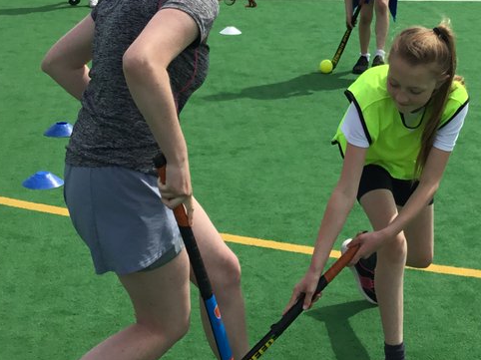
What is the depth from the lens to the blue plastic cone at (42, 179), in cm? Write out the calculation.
Opposite edges: (23, 181), (62, 181)
True size parallel to the image plane ≈ 24.0 cm
Size in the image = 62 − 23 = 39 px
Focal length ≈ 950 px
Depth = focal length × true size ÷ size in the image = 950 × 24.0 ÷ 39 = 584.6 cm
